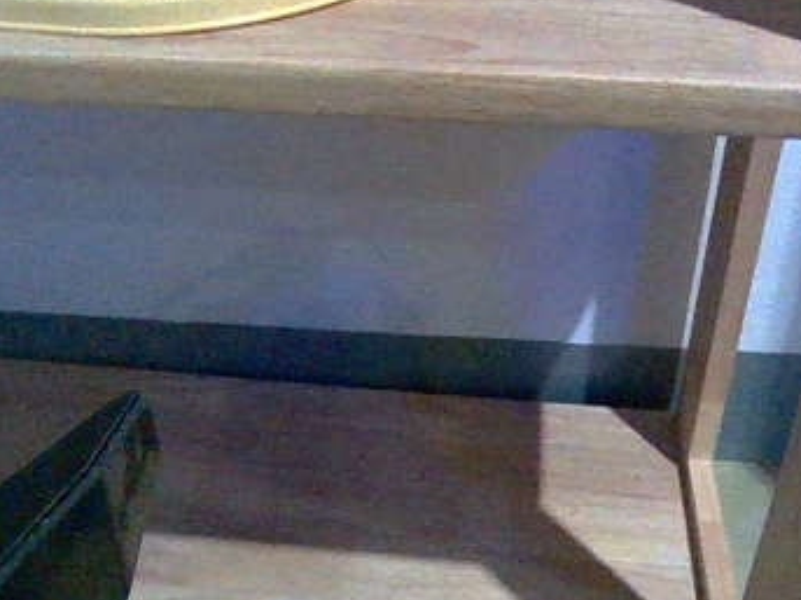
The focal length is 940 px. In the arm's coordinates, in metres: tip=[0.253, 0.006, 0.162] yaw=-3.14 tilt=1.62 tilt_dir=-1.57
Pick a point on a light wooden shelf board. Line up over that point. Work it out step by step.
Light wooden shelf board: pixel (631, 43)
Spot straight below the gripper: below the picture
Error right in the picture ≈ 0.051 m
Error up in the picture ≈ 0.207 m
Picture right, in the arm's axes = (cos(yaw), sin(yaw)) = (cos(-3.14), sin(-3.14)) = (-1.000, -0.002)
Picture up, in the arm's axes = (-sin(yaw), cos(yaw)) = (0.002, -1.000)
Move = error right × picture right + error up × picture up = 0.051 × (-1.000, -0.002) + 0.207 × (0.002, -1.000) = (-0.051, -0.207) m
New position = tip + move = (0.253, 0.006) + (-0.051, -0.207) = (0.202, -0.201) m
Distance to move = √((-0.051)² + (-0.207)²) = 0.213 m
Lined up before moving (within 0.02 m)? 0.213 ≥ 0.02, so no
